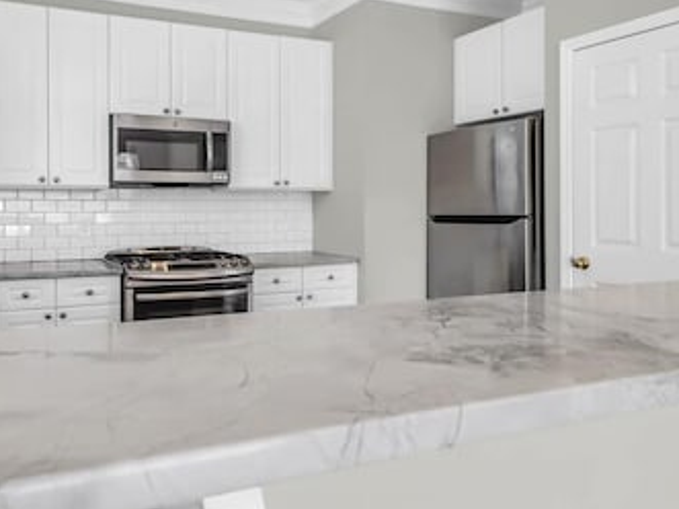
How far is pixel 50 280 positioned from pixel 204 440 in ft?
9.46

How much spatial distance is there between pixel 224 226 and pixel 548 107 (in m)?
1.99

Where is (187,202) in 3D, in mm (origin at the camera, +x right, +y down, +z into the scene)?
(-953, -327, 3896)

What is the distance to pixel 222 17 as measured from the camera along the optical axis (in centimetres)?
388

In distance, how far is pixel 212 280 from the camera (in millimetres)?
3242

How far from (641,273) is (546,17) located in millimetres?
1318

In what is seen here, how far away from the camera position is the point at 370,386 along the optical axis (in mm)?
467

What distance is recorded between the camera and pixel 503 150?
3.43 metres

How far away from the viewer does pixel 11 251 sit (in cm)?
338

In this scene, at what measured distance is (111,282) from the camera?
10.1 ft

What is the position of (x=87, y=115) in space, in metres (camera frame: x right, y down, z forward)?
(-1.37, -0.75, 3.29)

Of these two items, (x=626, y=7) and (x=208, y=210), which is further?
(x=208, y=210)

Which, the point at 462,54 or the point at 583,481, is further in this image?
the point at 462,54

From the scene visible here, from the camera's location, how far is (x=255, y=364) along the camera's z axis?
52 cm

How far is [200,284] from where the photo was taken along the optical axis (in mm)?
3200

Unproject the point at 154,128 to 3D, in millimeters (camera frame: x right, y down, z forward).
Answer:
(-1019, -694, 3397)

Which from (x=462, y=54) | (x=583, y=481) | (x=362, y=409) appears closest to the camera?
(x=362, y=409)

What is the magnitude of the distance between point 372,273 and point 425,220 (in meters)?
0.49

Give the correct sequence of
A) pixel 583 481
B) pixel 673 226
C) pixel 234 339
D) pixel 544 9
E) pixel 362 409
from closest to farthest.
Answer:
1. pixel 362 409
2. pixel 234 339
3. pixel 583 481
4. pixel 673 226
5. pixel 544 9

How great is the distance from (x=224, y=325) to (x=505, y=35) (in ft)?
11.1

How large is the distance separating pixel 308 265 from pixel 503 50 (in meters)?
1.61

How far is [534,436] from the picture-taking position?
2.65 ft

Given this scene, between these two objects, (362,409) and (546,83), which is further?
(546,83)
